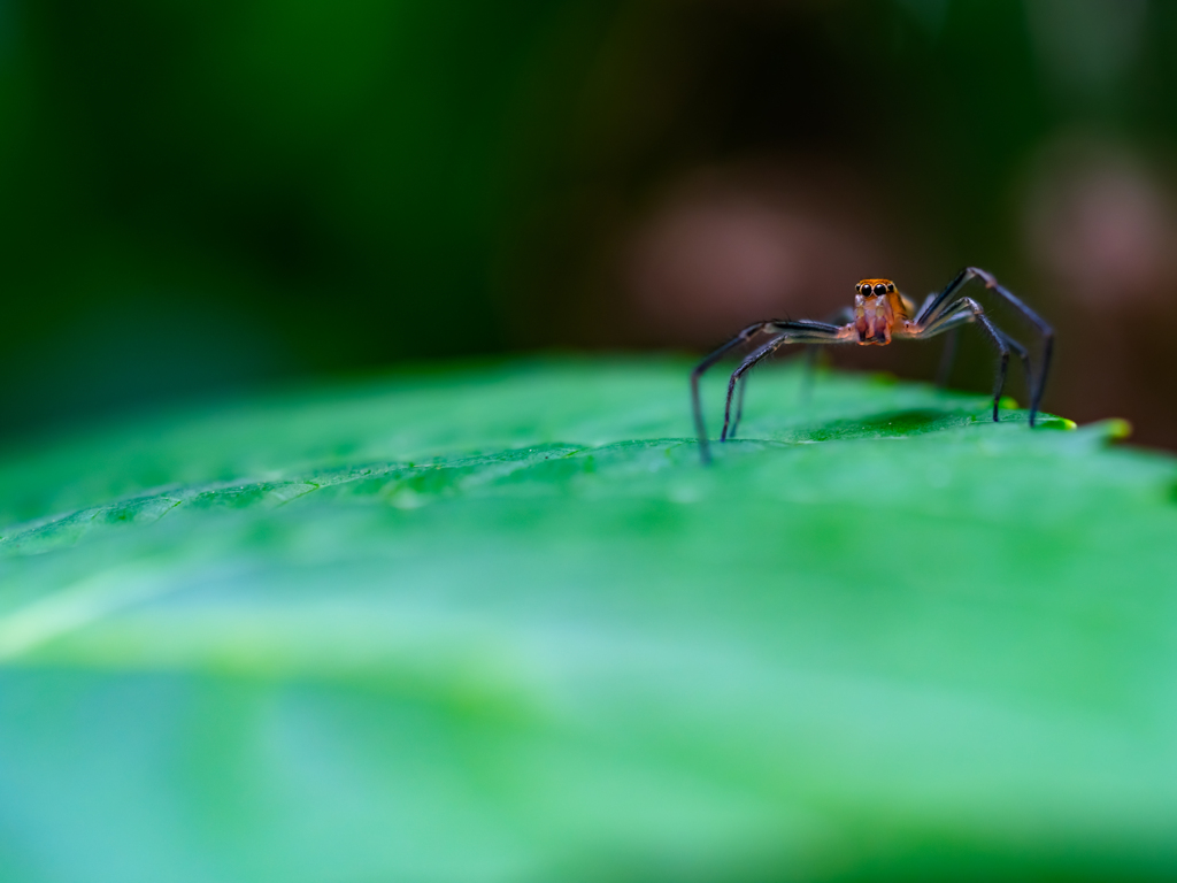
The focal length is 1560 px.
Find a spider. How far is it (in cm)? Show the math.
Pixel: (878, 331)
Edge pixels: (691, 374), (1040, 316)
Size in the image = √((1040 − 691)² + (374 − 316)²) = 354 px
Real size ≈ 1.8 cm
Distance = focal length × real size / size in the image = 1560 × 1.8 / 354 = 7.9 cm
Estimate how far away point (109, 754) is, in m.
0.05
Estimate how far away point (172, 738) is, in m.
0.05
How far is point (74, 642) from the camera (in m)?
0.05
